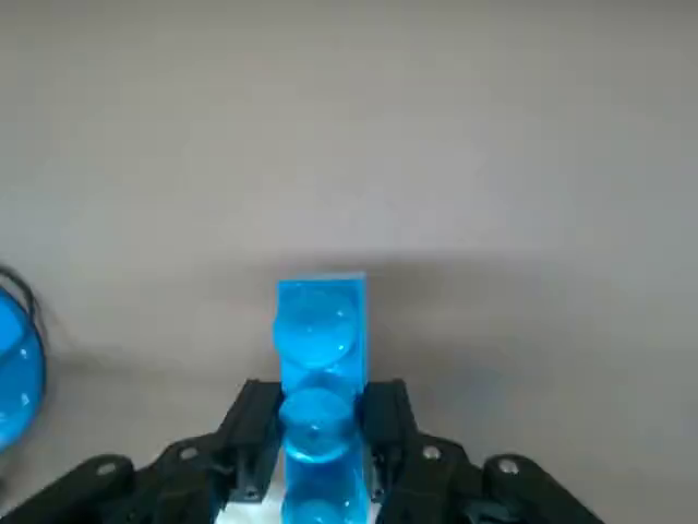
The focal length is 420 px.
- How far does pixel (447, 364) lie from the point of view of this shot? No need to be exact.
- roughly 0.29 m
- Estimate the camera's range to pixel (272, 22). No need to be exact.
- roughly 0.28 m
- If you stretched a string from pixel (307, 225) straight to the small glossy blue plastic brick at (321, 371), how long would it be? No need to be exact.
- roughly 0.17 m
- Can you tell how far the small glossy blue plastic brick at (321, 371) is from the camera? No need to be exact.
- roughly 0.13 m
- In this picture, how far from the camera is pixel (307, 225)? No need to be exact.
- roughly 0.29 m
- Taking depth into account, what's the distance between pixel (447, 364) and pixel (573, 121)? No need to be exact.
- roughly 0.18 m
- How far is pixel (31, 234) from where the picture was taken? No need to be exact.
- roughly 0.30 m
